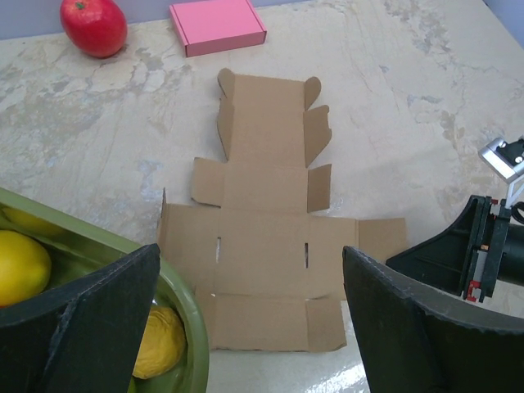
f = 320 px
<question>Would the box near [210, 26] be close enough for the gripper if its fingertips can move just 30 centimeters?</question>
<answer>No</answer>
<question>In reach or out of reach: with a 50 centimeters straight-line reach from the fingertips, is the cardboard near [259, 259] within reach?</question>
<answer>Yes</answer>
